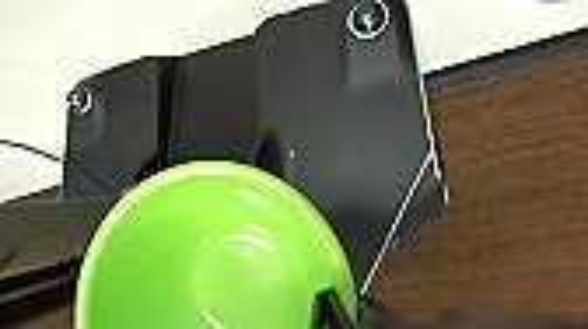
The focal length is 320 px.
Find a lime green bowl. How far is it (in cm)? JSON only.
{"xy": [215, 253], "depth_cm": 19.1}
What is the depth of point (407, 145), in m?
0.40
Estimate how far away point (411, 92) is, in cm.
40.5
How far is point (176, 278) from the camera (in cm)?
18.7
